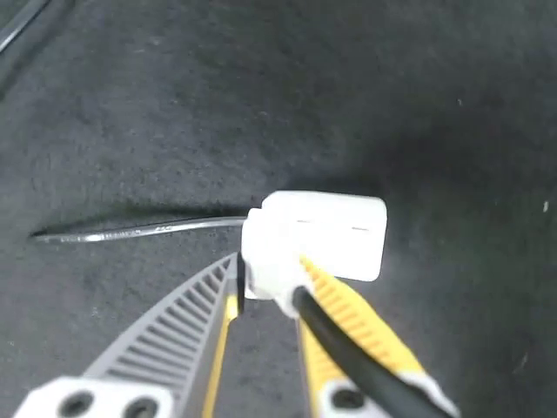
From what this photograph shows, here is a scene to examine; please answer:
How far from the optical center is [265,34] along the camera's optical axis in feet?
0.540

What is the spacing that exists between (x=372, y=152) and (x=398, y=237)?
38 millimetres

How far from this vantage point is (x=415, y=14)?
0.501ft

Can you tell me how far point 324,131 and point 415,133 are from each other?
0.121 ft

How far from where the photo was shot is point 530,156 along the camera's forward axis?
0.511 feet

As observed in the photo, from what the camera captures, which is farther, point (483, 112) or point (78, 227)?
point (78, 227)

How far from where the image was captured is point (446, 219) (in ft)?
0.546

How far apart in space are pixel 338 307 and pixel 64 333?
0.574 feet

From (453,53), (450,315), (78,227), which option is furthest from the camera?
(78,227)

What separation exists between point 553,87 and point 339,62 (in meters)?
0.081

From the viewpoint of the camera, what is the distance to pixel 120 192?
192 millimetres

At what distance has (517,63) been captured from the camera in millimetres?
150

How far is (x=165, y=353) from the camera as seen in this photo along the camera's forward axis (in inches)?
3.40

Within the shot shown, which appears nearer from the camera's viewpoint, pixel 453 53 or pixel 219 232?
pixel 453 53

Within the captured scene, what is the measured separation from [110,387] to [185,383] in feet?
0.045

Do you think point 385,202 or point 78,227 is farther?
point 78,227

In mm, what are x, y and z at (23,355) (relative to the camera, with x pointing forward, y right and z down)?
(223, -138, 85)

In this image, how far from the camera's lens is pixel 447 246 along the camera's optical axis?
16.9cm

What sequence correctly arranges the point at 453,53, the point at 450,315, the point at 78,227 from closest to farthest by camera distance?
the point at 453,53, the point at 450,315, the point at 78,227

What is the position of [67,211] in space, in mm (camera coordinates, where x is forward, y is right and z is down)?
(199, -101, 4)

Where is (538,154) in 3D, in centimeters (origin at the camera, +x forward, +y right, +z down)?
(15.5, 10.5, -1.9)

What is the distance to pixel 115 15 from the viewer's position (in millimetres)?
174

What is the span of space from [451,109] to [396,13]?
43 millimetres
